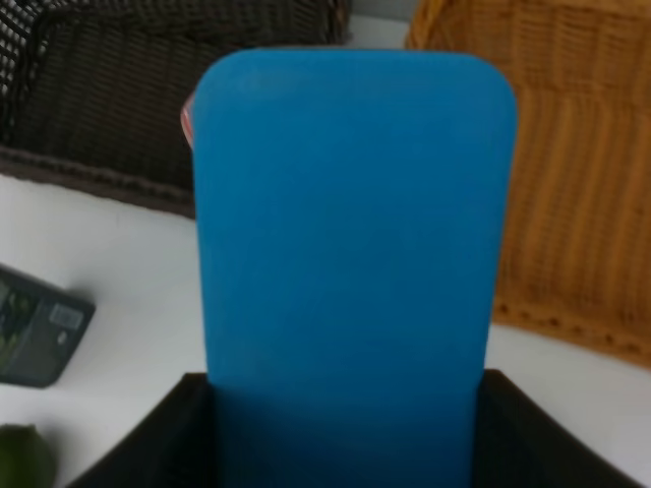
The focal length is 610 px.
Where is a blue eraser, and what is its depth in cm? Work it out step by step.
Position in the image: (351, 255)
Opposite edges: (200, 268), (495, 268)
Apparent size = 495 − 200 = 295 px
Physical size ≈ 4.9 cm
Distance from the camera = focal length × physical size / apparent size = 610 × 4.9 / 295 = 10.1 cm
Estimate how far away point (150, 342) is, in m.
0.42
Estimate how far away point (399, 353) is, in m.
0.10
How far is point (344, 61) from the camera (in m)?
0.09
